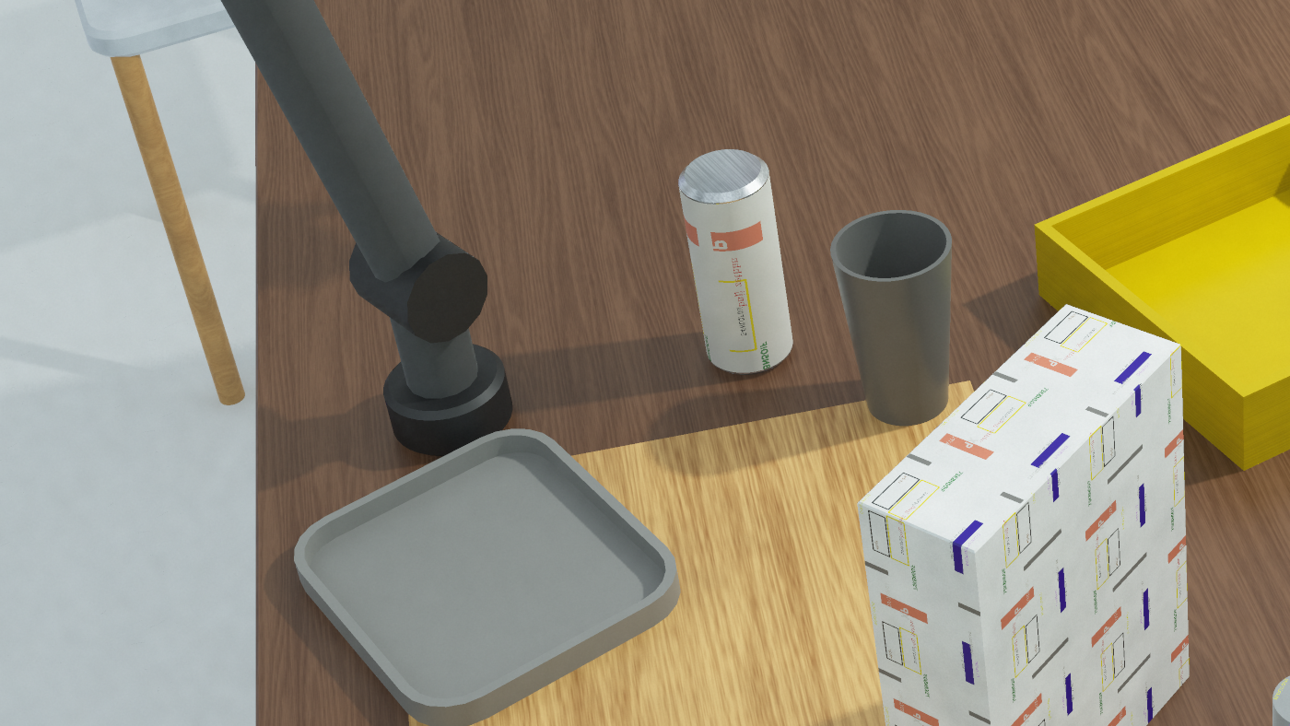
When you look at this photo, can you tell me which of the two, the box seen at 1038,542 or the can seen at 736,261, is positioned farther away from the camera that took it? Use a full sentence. Between the box seen at 1038,542 and the can seen at 736,261, the one lying at greater depth is the can.
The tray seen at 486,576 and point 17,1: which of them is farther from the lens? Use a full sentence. Checking the tray seen at 486,576 against point 17,1, the farther from the camera turns out to be point 17,1.
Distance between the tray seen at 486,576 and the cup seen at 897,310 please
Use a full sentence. A string stretched from the tray seen at 486,576 to the cup seen at 897,310 would measure 1 ft.
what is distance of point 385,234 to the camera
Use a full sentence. Point 385,234 sits 5 ft from the camera.
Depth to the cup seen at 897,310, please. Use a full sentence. Relative to the camera, the cup seen at 897,310 sits at a depth of 5 ft.
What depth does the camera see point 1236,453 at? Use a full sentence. The camera is separated from point 1236,453 by 5 ft.
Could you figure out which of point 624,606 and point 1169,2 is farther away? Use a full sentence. Checking point 624,606 against point 1169,2, the farther from the camera turns out to be point 1169,2.
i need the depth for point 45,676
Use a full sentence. Point 45,676 appears at a camera distance of 8 ft.
